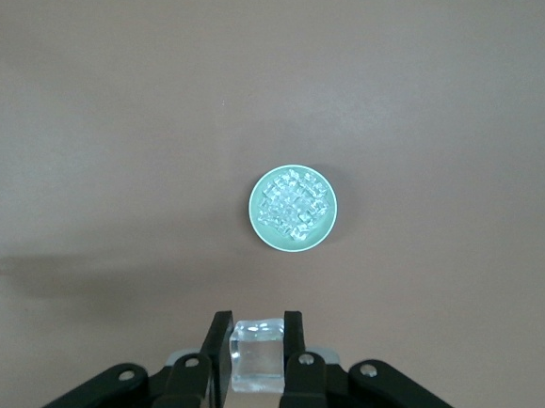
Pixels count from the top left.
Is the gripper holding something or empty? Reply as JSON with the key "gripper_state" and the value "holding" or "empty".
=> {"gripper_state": "holding"}
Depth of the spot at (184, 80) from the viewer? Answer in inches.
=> 23.2 inches.
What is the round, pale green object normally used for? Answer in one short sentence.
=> It is a bowl, normally used for holding food or small items.
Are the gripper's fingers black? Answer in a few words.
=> Yes, they are black.
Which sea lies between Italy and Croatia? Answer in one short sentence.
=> The Adriatic Sea lies between Italy and Croatia.
